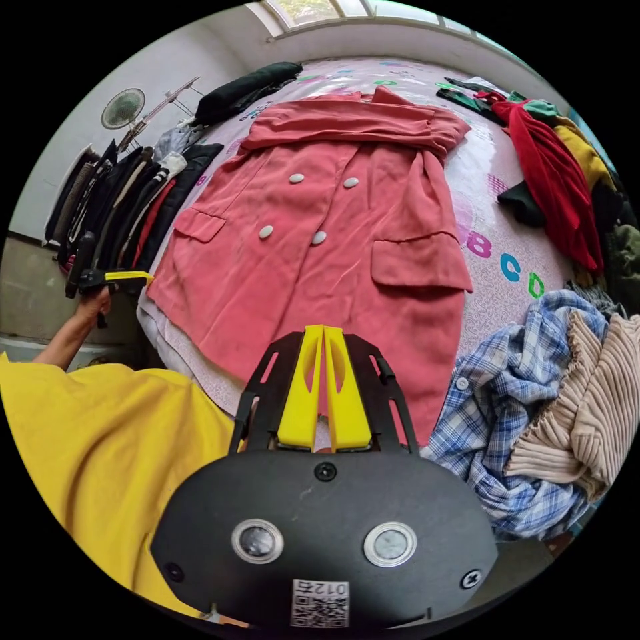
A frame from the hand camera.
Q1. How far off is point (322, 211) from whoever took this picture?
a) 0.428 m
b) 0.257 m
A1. b

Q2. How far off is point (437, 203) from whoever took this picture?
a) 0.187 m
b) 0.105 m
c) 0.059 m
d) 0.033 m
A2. a

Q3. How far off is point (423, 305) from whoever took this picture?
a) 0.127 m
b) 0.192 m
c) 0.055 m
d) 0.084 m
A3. b

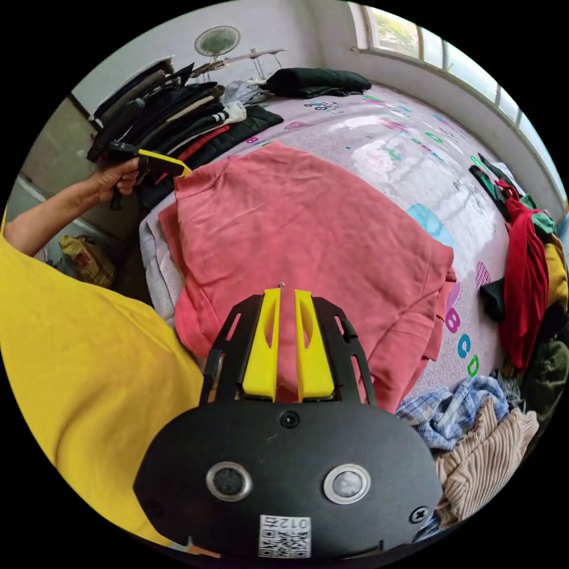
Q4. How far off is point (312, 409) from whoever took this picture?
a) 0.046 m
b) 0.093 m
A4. a

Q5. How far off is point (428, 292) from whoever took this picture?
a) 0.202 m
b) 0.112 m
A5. a

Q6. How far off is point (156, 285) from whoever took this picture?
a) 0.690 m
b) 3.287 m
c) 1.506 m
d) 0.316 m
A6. d

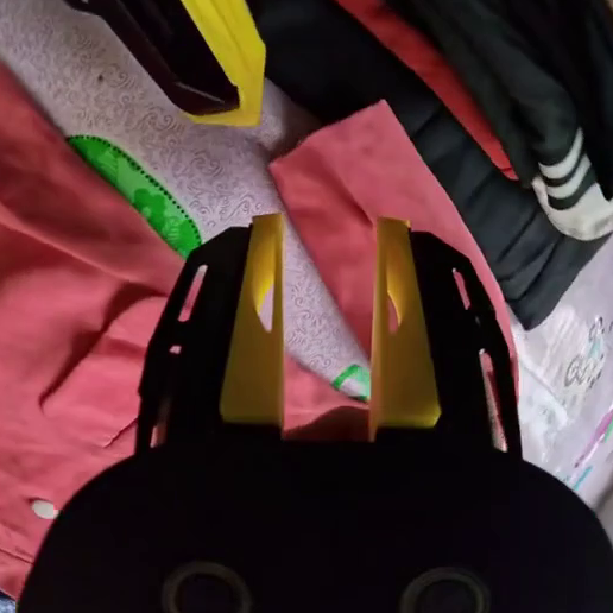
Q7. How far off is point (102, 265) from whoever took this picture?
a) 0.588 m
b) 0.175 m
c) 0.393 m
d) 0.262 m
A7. b

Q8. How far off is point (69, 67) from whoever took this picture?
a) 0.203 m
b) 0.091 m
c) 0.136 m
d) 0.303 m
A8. c

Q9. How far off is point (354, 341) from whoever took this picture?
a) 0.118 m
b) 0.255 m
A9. b

